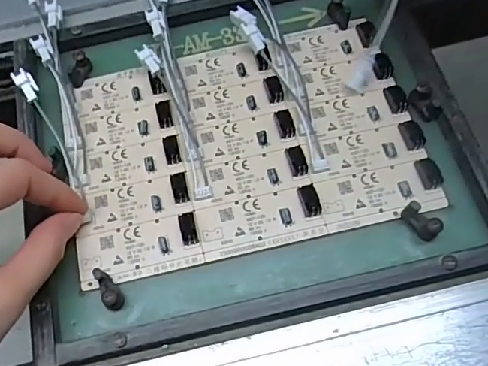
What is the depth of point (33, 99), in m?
0.26
